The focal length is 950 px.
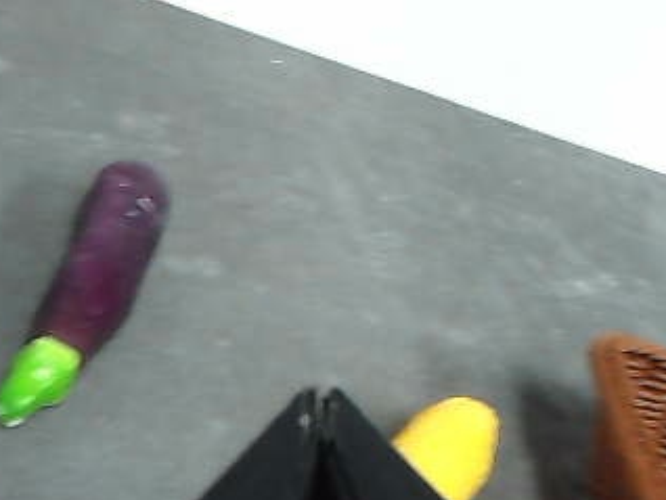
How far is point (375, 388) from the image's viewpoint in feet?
1.50

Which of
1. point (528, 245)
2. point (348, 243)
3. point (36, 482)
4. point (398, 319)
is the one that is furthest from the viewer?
point (528, 245)

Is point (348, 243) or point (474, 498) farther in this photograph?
point (348, 243)

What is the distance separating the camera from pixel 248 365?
0.43 m

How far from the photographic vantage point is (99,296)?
1.208 ft

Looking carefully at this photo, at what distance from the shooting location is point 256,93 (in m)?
0.68

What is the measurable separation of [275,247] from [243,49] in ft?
0.90

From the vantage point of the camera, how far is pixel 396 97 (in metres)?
0.81

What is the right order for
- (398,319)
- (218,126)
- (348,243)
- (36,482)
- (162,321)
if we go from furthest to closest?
1. (218,126)
2. (348,243)
3. (398,319)
4. (162,321)
5. (36,482)

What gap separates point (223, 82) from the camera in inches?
26.24

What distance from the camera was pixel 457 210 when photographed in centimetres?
67.2

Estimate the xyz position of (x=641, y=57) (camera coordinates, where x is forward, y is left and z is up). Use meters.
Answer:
(0.893, -0.289, 0.181)

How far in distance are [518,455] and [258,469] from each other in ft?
1.26

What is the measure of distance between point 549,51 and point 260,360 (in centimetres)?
54.0

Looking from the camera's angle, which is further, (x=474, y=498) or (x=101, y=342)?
(x=474, y=498)

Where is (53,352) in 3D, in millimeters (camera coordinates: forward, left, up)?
(341, 100, -37)

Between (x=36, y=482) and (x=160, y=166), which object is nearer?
(x=36, y=482)

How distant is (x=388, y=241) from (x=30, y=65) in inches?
9.38

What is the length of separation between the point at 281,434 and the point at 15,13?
0.55 m

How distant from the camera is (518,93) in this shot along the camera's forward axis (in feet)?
2.89

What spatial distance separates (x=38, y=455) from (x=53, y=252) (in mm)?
120

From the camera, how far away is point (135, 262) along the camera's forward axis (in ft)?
1.29

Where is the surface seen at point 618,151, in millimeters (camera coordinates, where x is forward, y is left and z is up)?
(958, -287, 99)
